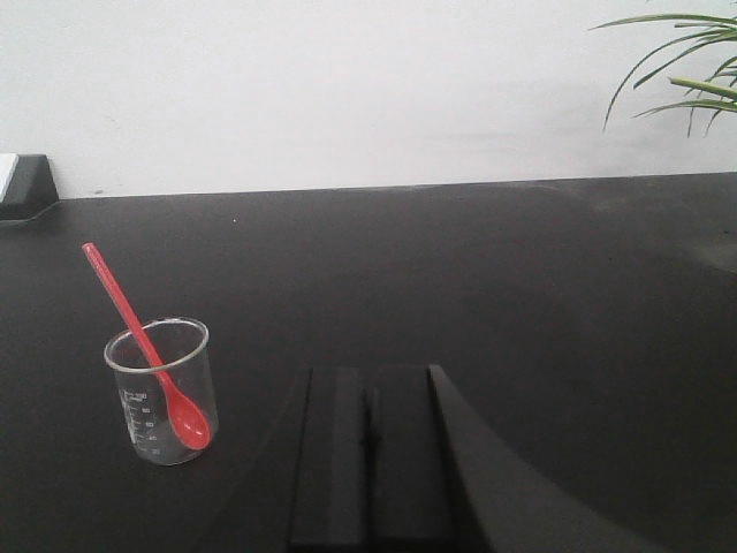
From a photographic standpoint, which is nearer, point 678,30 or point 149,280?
point 149,280

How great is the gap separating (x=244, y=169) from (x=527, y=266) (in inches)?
17.78

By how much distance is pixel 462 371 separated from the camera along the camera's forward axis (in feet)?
1.475

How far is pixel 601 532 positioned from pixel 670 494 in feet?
1.073

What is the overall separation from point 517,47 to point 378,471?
81.6 cm

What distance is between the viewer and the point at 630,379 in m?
0.437

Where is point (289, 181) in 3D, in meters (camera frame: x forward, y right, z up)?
(0.868, -0.120, 0.116)

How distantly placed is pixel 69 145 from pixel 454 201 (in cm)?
55.4

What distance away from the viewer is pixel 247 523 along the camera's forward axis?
0.237 ft

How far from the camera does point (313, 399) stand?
0.103 metres

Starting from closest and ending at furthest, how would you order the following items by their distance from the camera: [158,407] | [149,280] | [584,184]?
1. [158,407]
2. [149,280]
3. [584,184]

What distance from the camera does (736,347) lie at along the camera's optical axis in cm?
47.2

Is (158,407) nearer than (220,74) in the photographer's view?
Yes

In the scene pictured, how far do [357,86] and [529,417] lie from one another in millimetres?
559

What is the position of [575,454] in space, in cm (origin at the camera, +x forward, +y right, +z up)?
(36.8, 13.3, -12.6)

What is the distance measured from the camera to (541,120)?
85.8cm

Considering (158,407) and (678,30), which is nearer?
(158,407)

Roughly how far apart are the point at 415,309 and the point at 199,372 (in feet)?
0.775

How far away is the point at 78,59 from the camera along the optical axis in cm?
76.7

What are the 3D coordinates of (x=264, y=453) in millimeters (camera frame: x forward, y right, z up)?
(90, -16, -31)

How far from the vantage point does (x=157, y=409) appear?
1.127ft

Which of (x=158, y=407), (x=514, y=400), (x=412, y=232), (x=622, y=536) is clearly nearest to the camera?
(x=622, y=536)

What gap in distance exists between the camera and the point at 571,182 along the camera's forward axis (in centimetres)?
87.3
